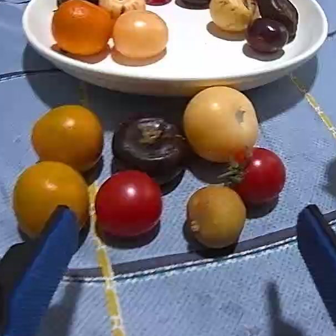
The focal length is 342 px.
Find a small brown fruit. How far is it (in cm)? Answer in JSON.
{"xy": [216, 216], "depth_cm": 14.2}
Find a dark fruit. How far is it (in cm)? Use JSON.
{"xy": [149, 141], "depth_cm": 17.4}
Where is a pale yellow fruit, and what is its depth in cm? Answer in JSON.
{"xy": [219, 123], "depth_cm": 17.2}
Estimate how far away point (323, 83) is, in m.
0.254
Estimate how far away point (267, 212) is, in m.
0.168
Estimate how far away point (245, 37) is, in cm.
28.2
